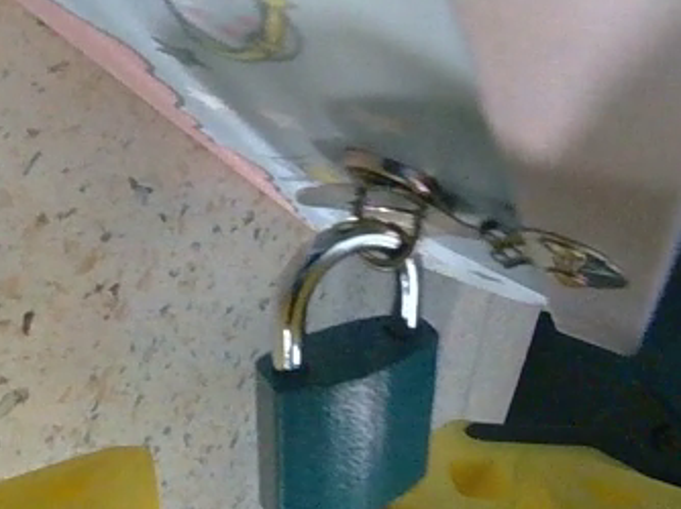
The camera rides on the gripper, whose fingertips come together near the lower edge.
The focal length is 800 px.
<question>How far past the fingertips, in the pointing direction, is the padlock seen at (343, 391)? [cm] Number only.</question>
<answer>0.8</answer>
